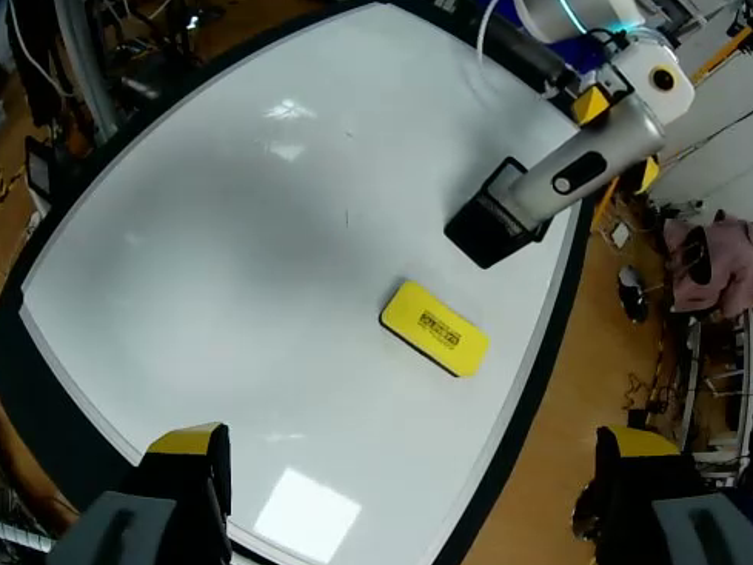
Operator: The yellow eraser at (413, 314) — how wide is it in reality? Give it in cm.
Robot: 5.1 cm
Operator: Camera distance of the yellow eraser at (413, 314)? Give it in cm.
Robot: 31.0 cm
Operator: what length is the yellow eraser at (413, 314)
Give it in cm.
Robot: 10.9 cm
